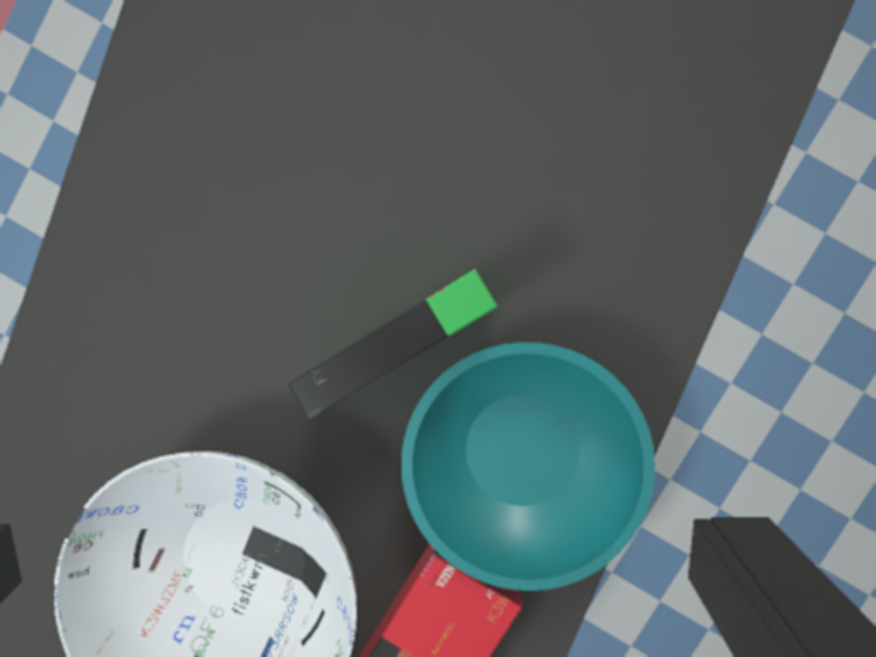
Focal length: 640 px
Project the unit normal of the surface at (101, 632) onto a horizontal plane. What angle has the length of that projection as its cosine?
roughly 29°
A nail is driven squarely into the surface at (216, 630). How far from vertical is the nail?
roughly 40°
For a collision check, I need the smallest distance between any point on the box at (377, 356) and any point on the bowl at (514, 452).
roughly 0.5 inches
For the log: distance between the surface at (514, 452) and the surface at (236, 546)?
roughly 6.0 inches
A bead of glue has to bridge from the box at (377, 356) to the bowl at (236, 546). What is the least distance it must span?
roughly 1.2 inches
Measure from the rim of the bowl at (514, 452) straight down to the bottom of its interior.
roughly 1.2 inches
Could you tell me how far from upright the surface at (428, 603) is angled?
roughly 90°
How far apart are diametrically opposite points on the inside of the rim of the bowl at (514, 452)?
roughly 4.1 inches
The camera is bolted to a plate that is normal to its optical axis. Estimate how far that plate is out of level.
roughly 6°
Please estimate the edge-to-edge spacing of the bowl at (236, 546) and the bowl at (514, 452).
roughly 1.3 inches
